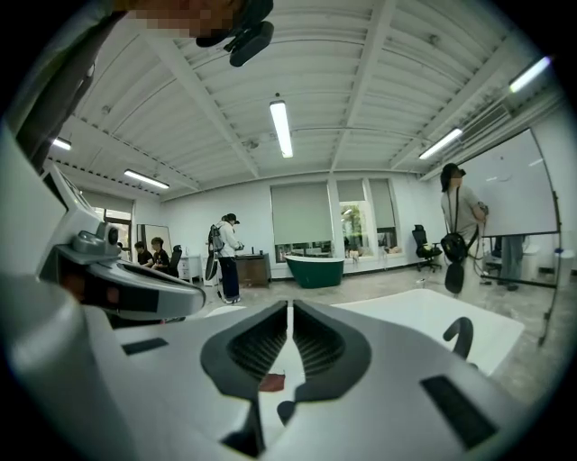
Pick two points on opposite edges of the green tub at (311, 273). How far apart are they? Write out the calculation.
Actual size ≈ 100.8 cm
Edge pixels: (291, 271), (342, 273)
Apparent size = √((342 - 291)² + (273 - 271)²) = 51 px
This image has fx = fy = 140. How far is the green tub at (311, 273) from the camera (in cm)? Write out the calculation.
Distance = focal length · actual size / apparent size = 140 · 100.8 / 51 = 276.7 cm
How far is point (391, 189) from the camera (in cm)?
317.8
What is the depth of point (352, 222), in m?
3.344
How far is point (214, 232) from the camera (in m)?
2.032
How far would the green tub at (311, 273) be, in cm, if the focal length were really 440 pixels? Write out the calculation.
Distance = focal length · actual size / apparent size = 440 · 100.8 / 51 = 869.6 cm
